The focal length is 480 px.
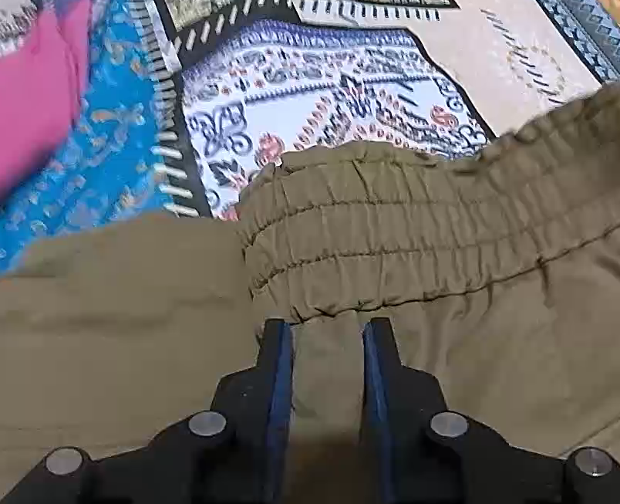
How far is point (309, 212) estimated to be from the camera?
152 millimetres

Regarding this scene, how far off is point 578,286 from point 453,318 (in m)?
0.052

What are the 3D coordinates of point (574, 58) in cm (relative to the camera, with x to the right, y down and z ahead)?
(22.8, -16.4, 33.7)

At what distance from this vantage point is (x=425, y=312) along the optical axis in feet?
0.489

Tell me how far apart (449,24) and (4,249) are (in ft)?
1.174

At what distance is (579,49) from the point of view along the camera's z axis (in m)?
0.341

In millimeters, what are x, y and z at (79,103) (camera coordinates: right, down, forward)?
(-146, -91, 263)

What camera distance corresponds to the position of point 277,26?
0.817 feet

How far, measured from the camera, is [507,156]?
0.171 meters

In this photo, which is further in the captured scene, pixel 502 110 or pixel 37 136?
pixel 502 110

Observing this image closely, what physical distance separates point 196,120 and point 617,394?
0.216m

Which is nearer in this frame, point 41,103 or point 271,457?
point 271,457

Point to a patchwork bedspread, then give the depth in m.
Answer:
(328, 89), 0.239 m

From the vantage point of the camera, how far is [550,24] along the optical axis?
348mm

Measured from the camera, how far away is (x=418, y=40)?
0.297 metres

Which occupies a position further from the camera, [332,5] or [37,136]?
[332,5]

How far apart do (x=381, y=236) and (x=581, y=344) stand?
8.3 cm

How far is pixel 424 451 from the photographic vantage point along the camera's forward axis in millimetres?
74
